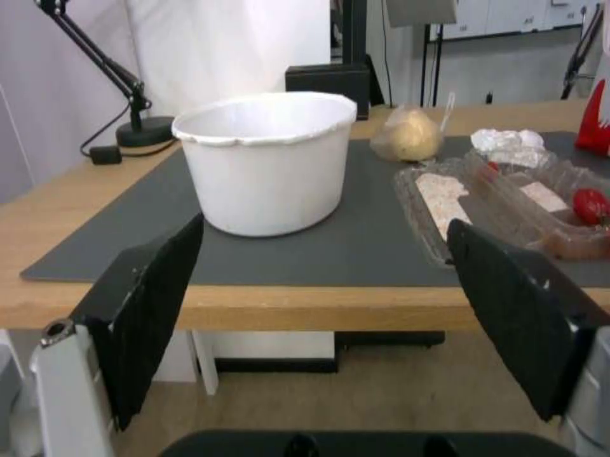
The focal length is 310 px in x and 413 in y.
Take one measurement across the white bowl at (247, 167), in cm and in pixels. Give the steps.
Real span ≈ 16.7 cm
Opposite edges: (192, 178), (346, 150)
Apparent span = √((346 − 192)² + (178 − 150)²) = 157 px
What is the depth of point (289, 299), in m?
0.259
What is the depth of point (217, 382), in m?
1.230
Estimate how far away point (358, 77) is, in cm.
71.4
